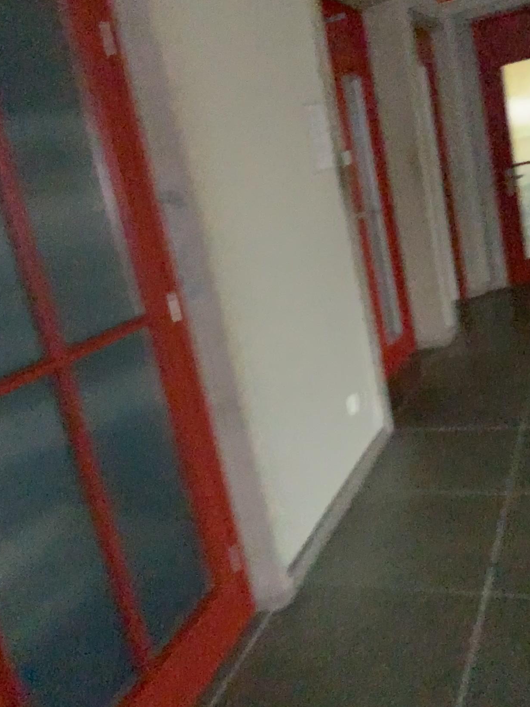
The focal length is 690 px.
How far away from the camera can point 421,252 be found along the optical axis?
4.89 metres

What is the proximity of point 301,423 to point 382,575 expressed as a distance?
0.65 m

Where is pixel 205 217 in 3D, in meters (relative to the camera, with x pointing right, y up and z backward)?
(-0.19, 0.44, -2.22)

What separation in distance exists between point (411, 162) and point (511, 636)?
3.53 metres

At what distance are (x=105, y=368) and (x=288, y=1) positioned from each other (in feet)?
6.67

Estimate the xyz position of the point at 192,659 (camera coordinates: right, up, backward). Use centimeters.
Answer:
(-22, -92, -212)

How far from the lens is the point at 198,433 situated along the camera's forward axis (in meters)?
2.21

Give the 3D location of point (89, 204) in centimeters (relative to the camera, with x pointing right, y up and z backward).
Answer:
(-52, 44, -203)

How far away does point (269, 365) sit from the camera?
102 inches

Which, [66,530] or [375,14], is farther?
[375,14]

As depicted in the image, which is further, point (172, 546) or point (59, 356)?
point (172, 546)

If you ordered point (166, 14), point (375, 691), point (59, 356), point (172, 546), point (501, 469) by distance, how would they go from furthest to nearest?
point (501, 469) > point (172, 546) > point (166, 14) > point (375, 691) > point (59, 356)

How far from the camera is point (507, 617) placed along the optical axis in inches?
83.2

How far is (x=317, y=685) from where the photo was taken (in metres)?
2.02

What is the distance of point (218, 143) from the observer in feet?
7.72

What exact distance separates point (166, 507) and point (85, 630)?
17.0 inches

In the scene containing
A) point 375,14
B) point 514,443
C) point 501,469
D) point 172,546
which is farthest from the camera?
point 375,14

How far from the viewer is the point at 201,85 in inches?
89.9

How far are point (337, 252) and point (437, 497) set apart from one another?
3.98 ft

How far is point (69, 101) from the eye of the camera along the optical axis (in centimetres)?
201

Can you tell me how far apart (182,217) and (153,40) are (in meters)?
0.52

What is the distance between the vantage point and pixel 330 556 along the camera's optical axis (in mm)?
2677

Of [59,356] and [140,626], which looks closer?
[59,356]
